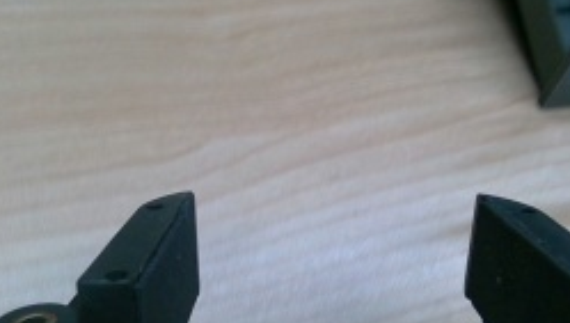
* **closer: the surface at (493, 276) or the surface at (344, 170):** The surface at (493, 276).
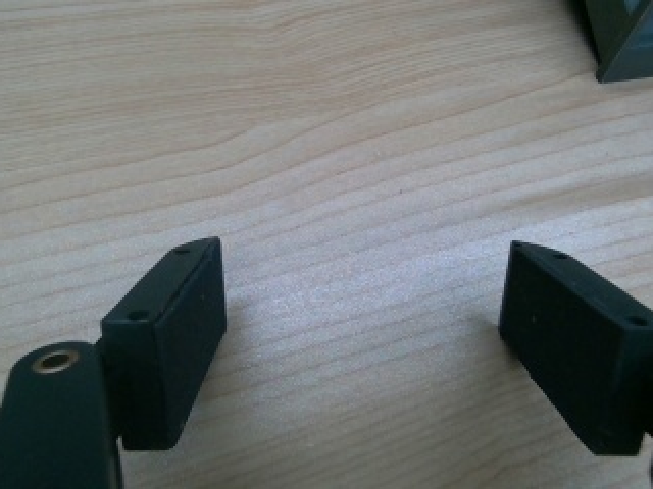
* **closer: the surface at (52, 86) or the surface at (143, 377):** The surface at (143, 377).
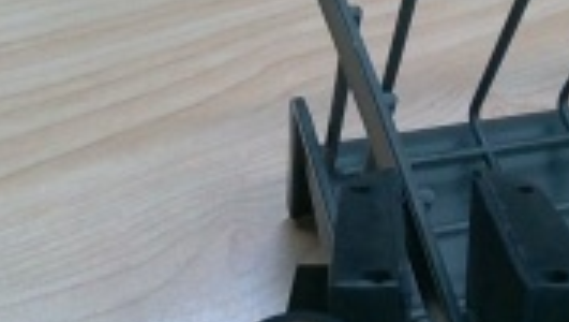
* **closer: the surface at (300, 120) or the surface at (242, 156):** The surface at (300, 120).
